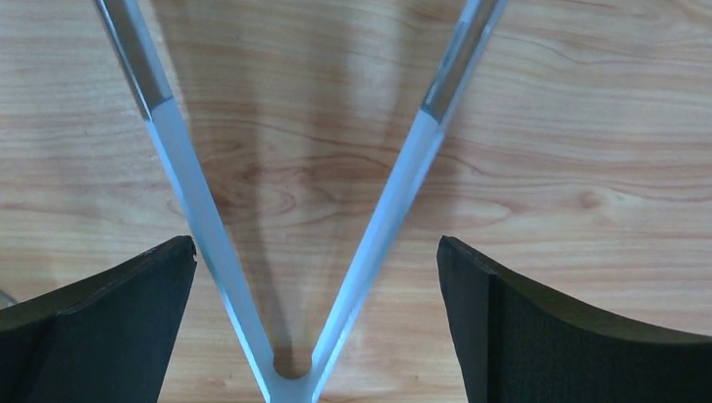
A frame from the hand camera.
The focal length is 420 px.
Measured from the camera, the wooden table at [606, 105] is 15.1 cm away.
In camera coordinates, the spot at [187, 208] has a depth of 13.5 cm.
The distance from the camera to the spot at [341, 293] comes out to 17.8 cm.
The straight-line distance between the spot at [182, 118] and the wooden table at [606, 105] is 14.6 cm.
The camera sees the spot at [486, 304] at a depth of 10.6 cm.
